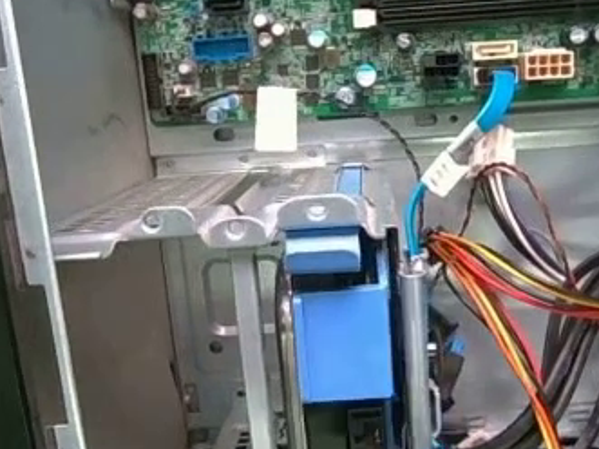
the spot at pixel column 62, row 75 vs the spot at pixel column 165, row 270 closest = spot at pixel column 62, row 75
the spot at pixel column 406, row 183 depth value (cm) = 30.3
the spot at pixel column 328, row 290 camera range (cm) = 16.2
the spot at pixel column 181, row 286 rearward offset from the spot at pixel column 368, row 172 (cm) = 5.0
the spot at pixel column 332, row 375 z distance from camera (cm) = 16.5
